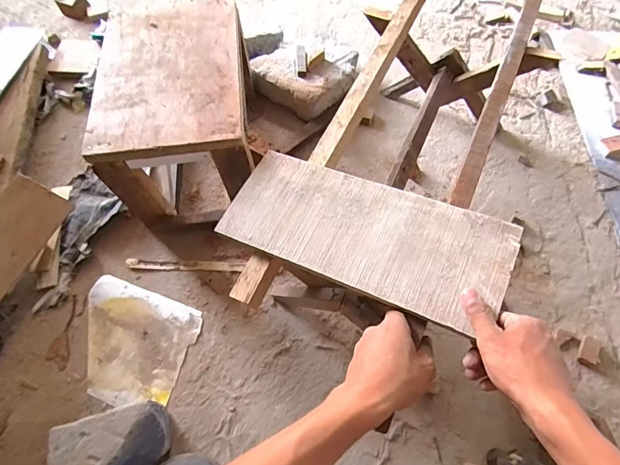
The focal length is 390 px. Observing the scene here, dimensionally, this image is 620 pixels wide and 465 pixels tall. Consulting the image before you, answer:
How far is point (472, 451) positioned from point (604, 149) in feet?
2.026

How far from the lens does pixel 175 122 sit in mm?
573

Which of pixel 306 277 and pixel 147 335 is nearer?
pixel 306 277

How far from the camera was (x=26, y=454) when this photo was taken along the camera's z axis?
0.567m

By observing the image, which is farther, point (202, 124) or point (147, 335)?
point (147, 335)

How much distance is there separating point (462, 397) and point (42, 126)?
99.0 centimetres

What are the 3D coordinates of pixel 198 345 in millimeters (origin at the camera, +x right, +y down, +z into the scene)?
(-179, 181, 632)

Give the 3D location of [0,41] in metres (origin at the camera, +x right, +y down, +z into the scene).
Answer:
(-0.746, -0.460, 0.951)

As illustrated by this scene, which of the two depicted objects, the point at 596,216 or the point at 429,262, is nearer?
the point at 429,262

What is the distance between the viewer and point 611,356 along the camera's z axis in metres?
0.596

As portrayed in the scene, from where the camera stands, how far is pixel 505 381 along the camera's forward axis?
13.20 inches

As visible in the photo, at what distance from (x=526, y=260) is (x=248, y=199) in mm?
488

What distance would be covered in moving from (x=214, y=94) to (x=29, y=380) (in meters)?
0.526

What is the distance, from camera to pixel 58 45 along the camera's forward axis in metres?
1.025

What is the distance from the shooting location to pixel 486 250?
1.432 ft

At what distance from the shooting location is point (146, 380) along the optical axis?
608 mm

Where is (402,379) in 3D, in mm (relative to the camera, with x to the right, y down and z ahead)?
(85, 134, 359)

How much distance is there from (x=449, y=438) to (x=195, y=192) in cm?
60.2

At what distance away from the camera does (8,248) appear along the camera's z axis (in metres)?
0.657

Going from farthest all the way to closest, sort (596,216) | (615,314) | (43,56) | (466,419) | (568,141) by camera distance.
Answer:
(43,56) → (568,141) → (596,216) → (615,314) → (466,419)

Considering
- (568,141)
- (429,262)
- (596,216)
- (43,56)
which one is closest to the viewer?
(429,262)

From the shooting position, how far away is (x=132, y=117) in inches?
23.04

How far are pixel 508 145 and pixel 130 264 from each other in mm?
769
